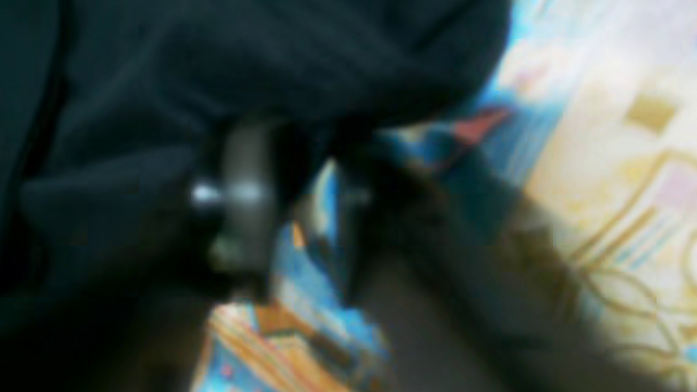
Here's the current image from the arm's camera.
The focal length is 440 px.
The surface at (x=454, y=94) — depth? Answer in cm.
9.8 centimetres
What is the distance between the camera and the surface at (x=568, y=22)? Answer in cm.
9.3 centimetres
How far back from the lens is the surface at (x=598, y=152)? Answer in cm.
9.4 centimetres
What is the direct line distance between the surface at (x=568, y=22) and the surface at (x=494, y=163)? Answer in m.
0.032 metres
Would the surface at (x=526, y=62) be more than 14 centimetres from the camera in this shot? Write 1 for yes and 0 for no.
0
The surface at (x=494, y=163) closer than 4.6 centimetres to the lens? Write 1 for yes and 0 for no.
0
